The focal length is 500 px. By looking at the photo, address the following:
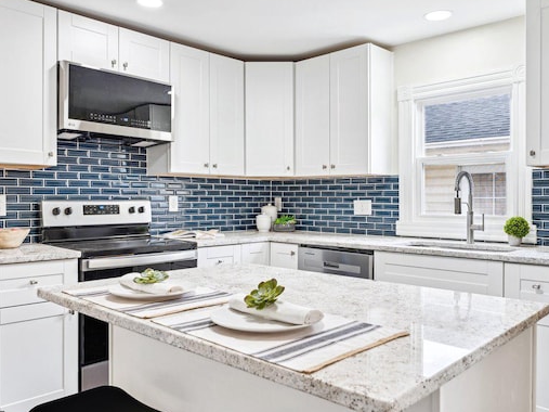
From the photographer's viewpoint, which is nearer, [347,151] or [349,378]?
[349,378]

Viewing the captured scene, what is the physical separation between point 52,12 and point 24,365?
1989 millimetres

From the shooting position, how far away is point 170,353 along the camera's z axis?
162 cm

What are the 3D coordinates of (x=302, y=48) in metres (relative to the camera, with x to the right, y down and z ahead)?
(0.22, -1.23, 3.91)

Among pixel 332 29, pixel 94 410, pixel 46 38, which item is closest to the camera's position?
pixel 94 410

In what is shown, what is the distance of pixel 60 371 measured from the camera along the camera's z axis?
2663 millimetres

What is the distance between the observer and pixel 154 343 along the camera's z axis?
169 centimetres

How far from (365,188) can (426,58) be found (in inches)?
42.2

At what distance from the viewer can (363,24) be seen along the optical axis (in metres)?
3.37

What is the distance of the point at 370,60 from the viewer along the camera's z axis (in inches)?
142

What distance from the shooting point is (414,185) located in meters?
3.72

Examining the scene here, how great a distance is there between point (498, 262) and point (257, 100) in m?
2.23

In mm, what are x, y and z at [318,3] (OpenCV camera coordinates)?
(270, -1228, 3040)

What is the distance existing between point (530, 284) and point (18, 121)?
2.88m

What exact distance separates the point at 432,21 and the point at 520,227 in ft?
4.72

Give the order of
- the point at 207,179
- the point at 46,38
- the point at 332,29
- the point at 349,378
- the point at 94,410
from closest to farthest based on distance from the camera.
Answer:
the point at 349,378 < the point at 94,410 < the point at 46,38 < the point at 332,29 < the point at 207,179

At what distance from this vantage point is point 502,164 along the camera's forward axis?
3313 millimetres

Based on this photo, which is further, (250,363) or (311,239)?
(311,239)

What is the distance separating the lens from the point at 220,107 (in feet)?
12.7

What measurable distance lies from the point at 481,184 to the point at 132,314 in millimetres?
2780

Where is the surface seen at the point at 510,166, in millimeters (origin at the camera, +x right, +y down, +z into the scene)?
(1539, -257, 3256)

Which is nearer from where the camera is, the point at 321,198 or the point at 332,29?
the point at 332,29

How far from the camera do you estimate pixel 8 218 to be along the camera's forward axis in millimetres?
3052
